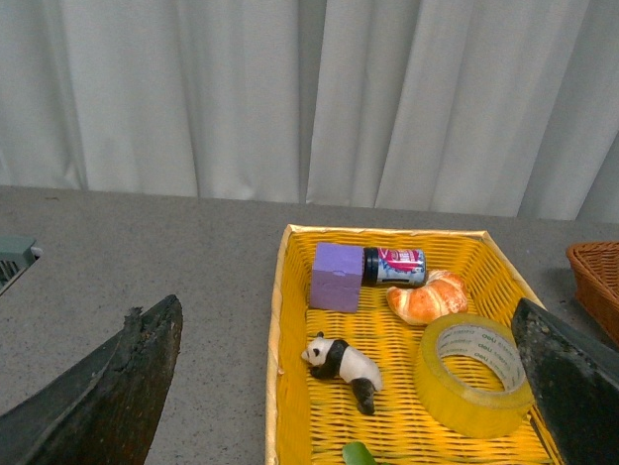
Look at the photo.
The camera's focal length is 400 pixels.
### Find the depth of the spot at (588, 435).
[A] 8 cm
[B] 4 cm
A

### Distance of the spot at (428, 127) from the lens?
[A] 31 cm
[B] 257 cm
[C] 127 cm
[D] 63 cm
D

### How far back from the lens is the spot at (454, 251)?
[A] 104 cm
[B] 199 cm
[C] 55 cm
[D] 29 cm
C

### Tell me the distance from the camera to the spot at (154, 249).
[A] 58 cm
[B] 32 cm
A

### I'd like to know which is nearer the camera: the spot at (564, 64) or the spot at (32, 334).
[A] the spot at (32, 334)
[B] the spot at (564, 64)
A

